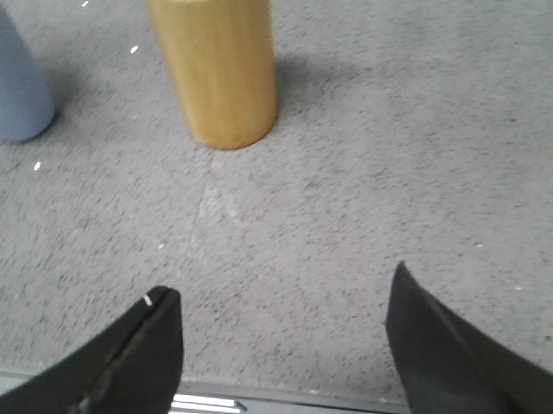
Aligning the fingers with the bamboo cylinder, as seen in the wrist camera, takes a vertical move of 7cm up.
From the hand's current position, the bamboo cylinder is to the left.
The depth at the bamboo cylinder is 26cm.
